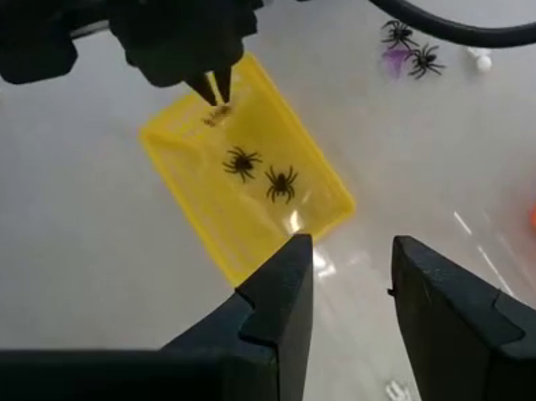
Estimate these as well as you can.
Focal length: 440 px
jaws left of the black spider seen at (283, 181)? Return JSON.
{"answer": false}
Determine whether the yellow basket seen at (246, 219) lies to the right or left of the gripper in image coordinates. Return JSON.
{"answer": "left"}
